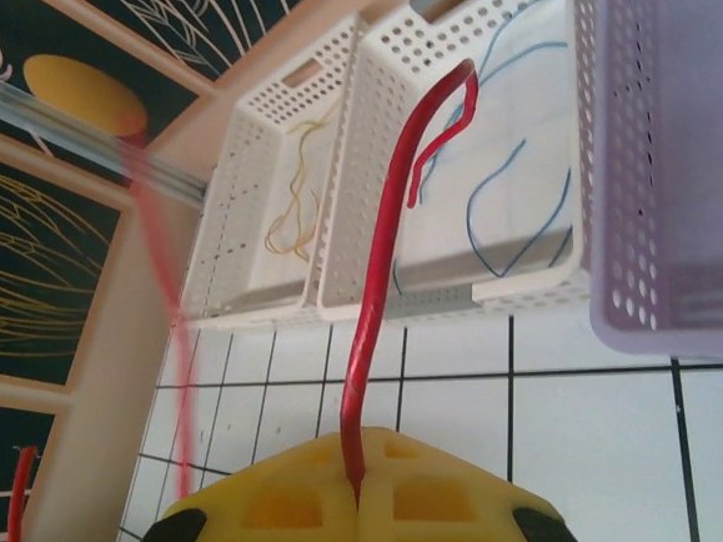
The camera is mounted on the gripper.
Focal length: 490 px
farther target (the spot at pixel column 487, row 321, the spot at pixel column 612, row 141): the spot at pixel column 487, row 321
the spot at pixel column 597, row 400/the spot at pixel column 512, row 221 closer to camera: the spot at pixel column 597, row 400
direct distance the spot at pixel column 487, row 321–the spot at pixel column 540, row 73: 21.2 cm
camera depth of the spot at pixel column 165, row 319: 85.6 cm
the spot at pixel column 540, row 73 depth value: 41.0 cm
